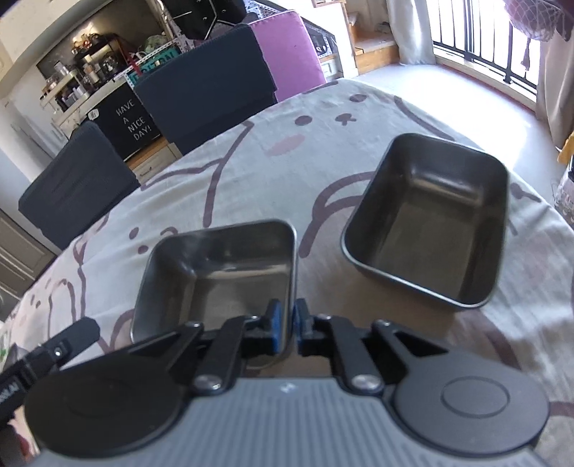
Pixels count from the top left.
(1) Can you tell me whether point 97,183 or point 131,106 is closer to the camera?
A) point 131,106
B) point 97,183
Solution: B
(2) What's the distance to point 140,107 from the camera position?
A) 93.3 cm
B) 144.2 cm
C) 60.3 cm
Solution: B
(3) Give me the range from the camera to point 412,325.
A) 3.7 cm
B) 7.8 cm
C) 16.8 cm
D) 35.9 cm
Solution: C
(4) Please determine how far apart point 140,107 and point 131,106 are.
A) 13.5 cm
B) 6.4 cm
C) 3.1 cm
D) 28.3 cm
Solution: B
